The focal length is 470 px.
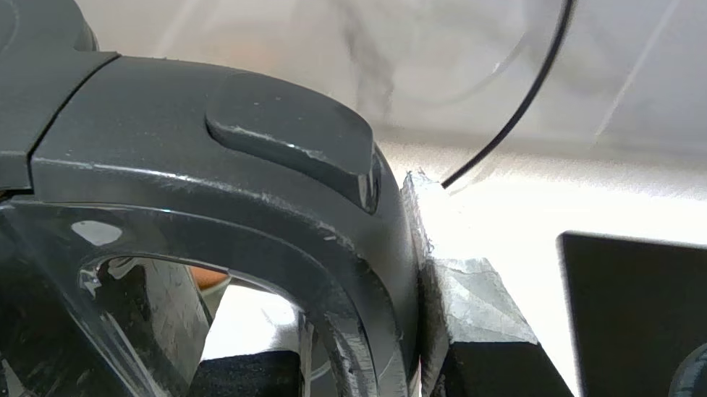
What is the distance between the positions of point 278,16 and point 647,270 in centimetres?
39.7

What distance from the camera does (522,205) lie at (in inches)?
19.46

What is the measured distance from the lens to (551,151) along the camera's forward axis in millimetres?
481

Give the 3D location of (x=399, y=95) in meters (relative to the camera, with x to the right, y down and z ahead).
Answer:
(0.041, -0.096, 0.444)

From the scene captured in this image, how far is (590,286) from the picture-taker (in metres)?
0.434

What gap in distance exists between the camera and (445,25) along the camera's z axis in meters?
0.389

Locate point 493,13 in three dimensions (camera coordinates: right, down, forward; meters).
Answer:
(0.107, -0.143, 0.378)

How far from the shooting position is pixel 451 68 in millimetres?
418

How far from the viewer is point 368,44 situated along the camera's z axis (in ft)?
1.336

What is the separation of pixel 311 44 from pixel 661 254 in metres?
0.373

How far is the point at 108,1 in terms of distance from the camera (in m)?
0.394

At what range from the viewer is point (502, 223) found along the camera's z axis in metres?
0.481

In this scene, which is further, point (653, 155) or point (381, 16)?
point (653, 155)

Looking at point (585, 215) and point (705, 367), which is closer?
point (705, 367)

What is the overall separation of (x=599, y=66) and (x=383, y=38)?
178 mm

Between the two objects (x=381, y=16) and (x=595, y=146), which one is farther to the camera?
(x=595, y=146)

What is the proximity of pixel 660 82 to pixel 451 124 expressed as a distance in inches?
6.68

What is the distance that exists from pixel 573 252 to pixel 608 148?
106mm

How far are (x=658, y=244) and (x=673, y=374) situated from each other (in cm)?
12.8

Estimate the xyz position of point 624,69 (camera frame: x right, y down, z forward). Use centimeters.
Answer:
(22.0, -10.5, 40.7)

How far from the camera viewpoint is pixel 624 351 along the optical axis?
1.302ft
